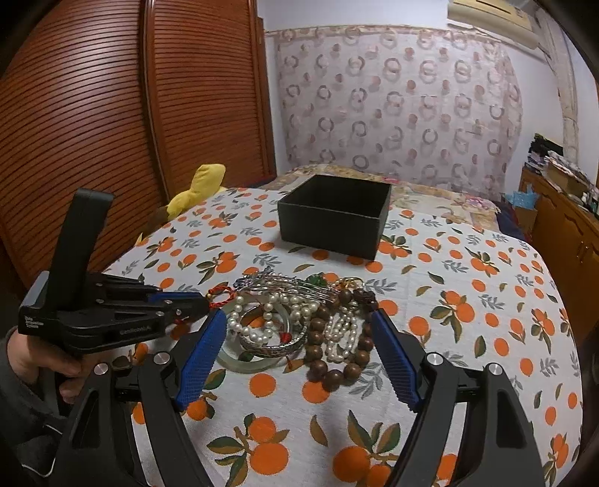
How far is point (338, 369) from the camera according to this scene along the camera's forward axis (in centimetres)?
16.3

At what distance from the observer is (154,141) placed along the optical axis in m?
0.682

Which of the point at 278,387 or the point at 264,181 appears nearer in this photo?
the point at 278,387

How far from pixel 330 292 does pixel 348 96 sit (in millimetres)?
2105

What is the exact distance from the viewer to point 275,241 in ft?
1.042

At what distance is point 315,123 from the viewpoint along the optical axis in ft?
6.494

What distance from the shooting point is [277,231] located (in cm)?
33.8

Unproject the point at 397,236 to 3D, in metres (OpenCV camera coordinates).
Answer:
(0.141, -0.024, 0.309)

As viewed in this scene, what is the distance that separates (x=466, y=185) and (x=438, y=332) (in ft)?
6.911

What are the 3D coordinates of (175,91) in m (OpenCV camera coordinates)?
(-0.500, -0.656, 0.668)

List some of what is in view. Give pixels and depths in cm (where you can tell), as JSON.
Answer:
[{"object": "box", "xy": [337, 215], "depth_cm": 25.3}, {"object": "red cord", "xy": [221, 296]}, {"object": "wooden slatted wardrobe", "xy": [112, 131]}]

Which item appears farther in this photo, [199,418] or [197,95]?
[197,95]

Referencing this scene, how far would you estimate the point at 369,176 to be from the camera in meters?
1.373

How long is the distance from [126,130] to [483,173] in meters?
2.432

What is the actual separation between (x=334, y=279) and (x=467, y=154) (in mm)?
2072

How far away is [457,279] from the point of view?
226 mm

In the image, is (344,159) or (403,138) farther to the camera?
(344,159)

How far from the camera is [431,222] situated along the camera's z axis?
1.100 ft
